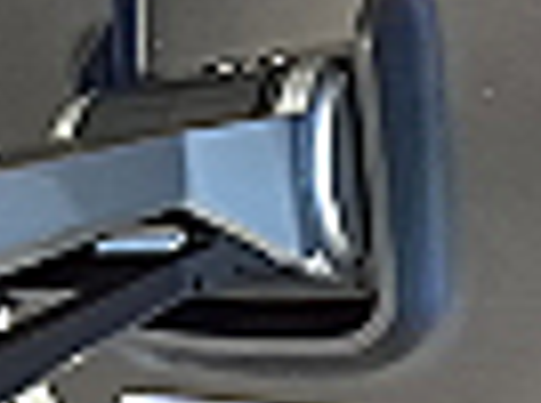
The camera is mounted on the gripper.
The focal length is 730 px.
nearer the camera? the spot at pixel (28, 20) or the spot at pixel (399, 253)

The spot at pixel (399, 253)

How far are the spot at pixel (68, 20) and the spot at pixel (28, 92) from each other? Don't use digits.

Seven centimetres

Does the spot at pixel (100, 124) sit beyond the 20 centimetres mark from the camera?

Yes

Is the spot at pixel (68, 20) less than 30 centimetres out from the lens?

No

Estimate how far the spot at pixel (100, 124) lies from the spot at pixel (327, 149) in the physical scene. Don't use digits.

Fourteen centimetres

I need to know which of the spot at pixel (327, 149) and the spot at pixel (28, 92) is farther from the camera.

The spot at pixel (28, 92)

Using depth, how far is the spot at pixel (488, 213) from the spot at pixel (28, 20)? Don't use digits.

Thirty-seven centimetres

How far is the spot at pixel (488, 213) from where the picture was taken? Don't use digits.

Forty centimetres

